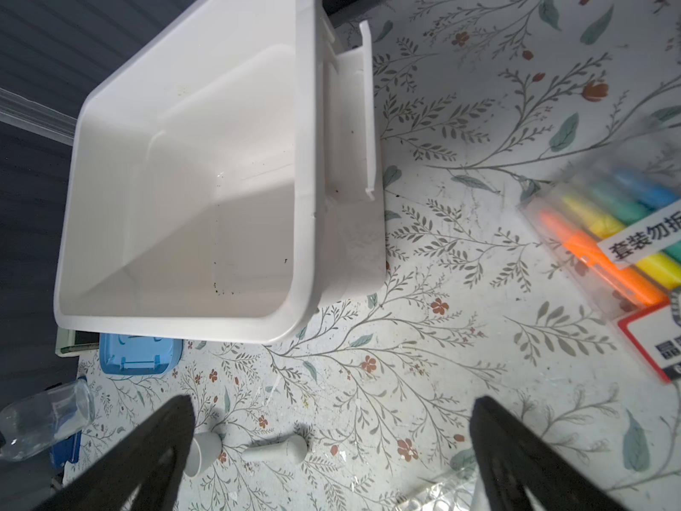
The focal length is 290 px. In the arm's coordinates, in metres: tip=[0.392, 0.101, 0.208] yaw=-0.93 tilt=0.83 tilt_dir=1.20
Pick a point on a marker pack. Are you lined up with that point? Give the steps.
Marker pack: pixel (648, 247)
Where the gripper would land if lowered straight down: (439, 348)
Offset right in the image ~ 0.139 m
Offset up in the image ~ 0.067 m
Image right, in the arm's axes = (cos(yaw), sin(yaw)) = (cos(-0.93), sin(-0.93)) = (0.598, -0.802)
Image up, in the arm's axes = (-sin(yaw), cos(yaw)) = (0.802, 0.598)
Move = offset right * image right + offset up * image up = 0.139 * (0.598, -0.802) + 0.067 * (0.802, 0.598) = (0.137, -0.071) m
New position = tip + move = (0.392, 0.101) + (0.137, -0.071) = (0.529, 0.030) m
Length of the move = sqrt(0.137**2 + (-0.071)**2) = 0.154 m
Lined up (within 0.02 m)? 0.154 >= 0.02, so no
